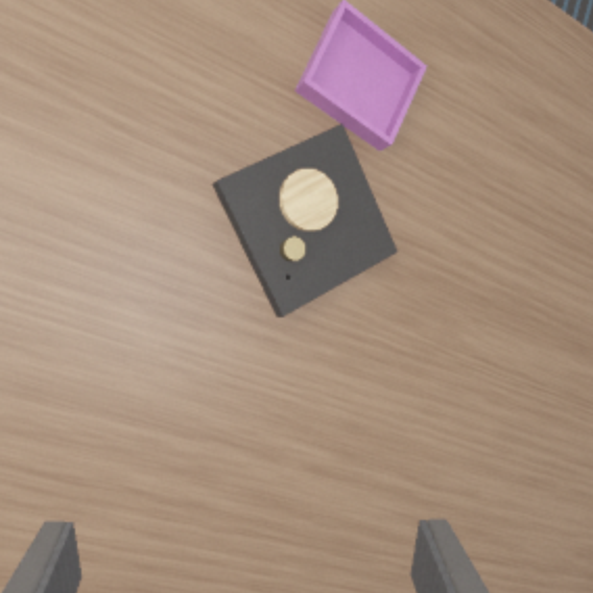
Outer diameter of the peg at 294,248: 2 centimeters
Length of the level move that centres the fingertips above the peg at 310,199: 22 centimeters
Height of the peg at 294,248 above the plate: 1 centimeter
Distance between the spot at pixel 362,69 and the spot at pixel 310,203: 14 centimeters
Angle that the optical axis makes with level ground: 66°
